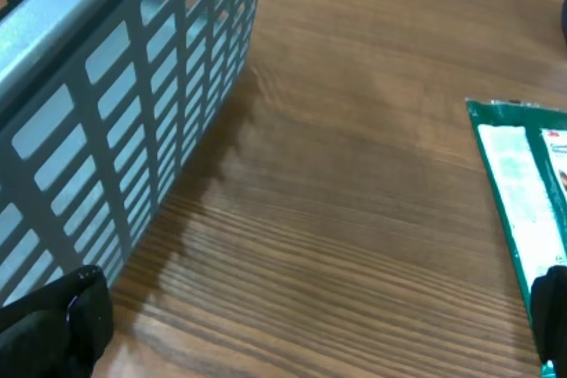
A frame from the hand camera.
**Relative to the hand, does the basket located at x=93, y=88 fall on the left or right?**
left

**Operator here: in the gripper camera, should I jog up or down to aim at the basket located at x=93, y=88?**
up

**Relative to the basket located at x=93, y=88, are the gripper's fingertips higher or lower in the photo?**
lower

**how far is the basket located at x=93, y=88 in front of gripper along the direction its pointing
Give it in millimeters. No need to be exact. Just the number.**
92

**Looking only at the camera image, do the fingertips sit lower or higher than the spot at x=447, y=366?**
higher

